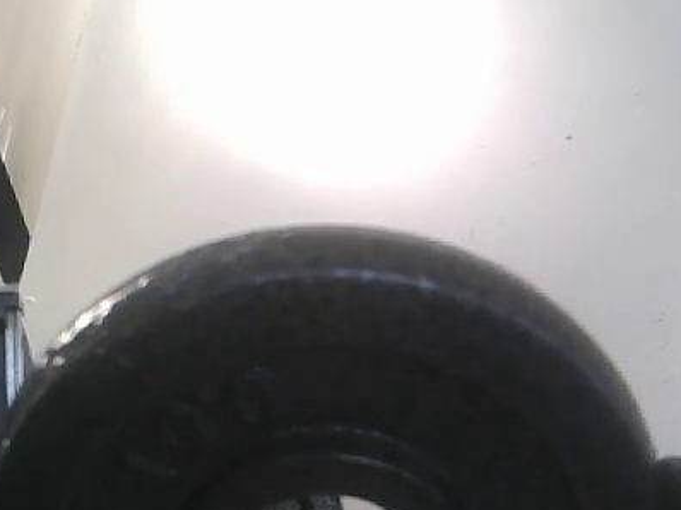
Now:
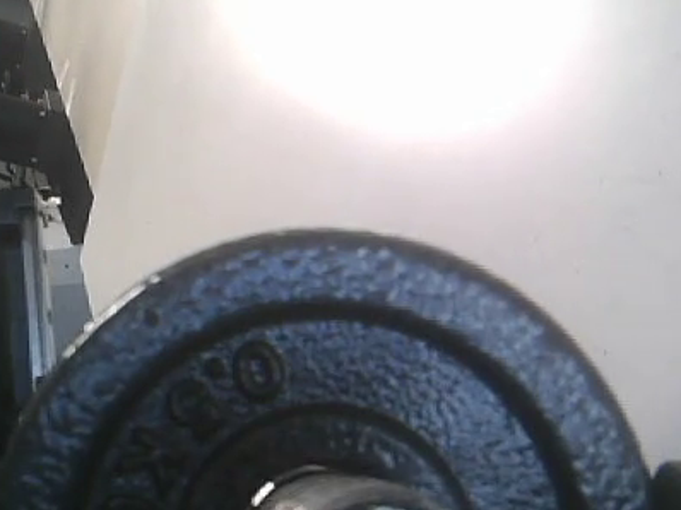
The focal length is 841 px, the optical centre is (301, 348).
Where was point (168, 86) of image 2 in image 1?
[105, 140]
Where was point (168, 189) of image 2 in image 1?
[105, 232]
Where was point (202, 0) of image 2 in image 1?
[136, 68]
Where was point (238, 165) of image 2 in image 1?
[169, 212]
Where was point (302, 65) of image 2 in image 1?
[223, 132]
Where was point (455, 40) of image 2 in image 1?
[340, 122]
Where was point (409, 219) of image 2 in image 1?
hidden
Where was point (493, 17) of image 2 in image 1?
[366, 108]
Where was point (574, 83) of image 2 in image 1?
[419, 161]
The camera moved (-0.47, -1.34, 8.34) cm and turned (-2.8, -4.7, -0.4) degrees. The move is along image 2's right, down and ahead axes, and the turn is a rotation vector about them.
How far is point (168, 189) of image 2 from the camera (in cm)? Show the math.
Match in image 1: (105, 232)
Lens distortion: small
Without the rotation = (105, 232) rotated by (2.8, 4.7, 0.4) degrees = (176, 191)
Shift in x = 176 - 168 = 8 px, too small to triangulate
Depth: about 69.0 cm
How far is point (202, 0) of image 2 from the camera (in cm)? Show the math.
Match in image 1: (136, 68)
Lens distortion: small
Without the rotation = (136, 68) rotated by (2.8, 4.7, 0.4) degrees = (207, 24)
Shift in y = 24 - 0 = 24 px
Pixels from centre = 24 - 348 = -324 px
Depth = (focal length * move down - pixels from centre * move ahead) / shift = (841 * (-1.34) - (-324) * 8.34) / 24 = (-1126.94 - (-2702.16)) / 24 = 1575.22 / 24 = 65.6 cm
